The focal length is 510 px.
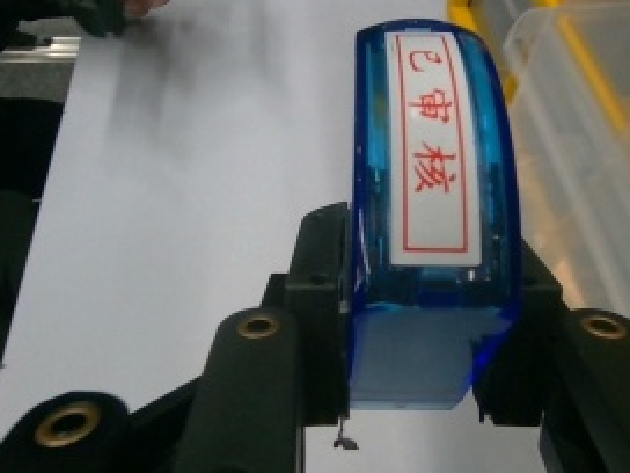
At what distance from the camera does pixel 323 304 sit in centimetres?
7.6

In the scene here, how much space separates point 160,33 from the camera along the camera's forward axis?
0.449 m

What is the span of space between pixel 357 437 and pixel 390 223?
9.70 inches

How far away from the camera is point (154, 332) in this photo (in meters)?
0.315

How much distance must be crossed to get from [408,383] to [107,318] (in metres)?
0.277

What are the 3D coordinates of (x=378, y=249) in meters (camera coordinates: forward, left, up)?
(0.064, -0.008, -0.002)

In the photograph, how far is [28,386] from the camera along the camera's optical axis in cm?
29.9

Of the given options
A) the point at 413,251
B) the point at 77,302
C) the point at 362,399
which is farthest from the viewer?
the point at 77,302

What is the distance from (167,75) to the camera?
425 mm

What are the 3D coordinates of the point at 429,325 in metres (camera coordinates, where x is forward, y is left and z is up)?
(0.067, -0.015, -0.012)

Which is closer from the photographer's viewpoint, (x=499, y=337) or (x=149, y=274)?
(x=499, y=337)

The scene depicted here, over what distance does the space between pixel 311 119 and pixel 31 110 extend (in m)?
0.281

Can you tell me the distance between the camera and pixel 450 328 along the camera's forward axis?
67mm

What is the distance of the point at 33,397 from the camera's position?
29.7 cm

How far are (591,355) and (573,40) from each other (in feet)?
0.494

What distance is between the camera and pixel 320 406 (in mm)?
80

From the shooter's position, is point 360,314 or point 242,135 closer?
point 360,314

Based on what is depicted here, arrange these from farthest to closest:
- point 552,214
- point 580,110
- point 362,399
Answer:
point 552,214 > point 580,110 > point 362,399

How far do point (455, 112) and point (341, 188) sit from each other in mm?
300

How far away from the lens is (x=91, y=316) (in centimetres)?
32.0

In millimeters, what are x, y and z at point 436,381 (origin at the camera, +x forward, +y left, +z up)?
(82, -20, -24)

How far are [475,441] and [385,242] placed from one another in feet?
0.842

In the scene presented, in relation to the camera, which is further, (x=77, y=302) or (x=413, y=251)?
(x=77, y=302)
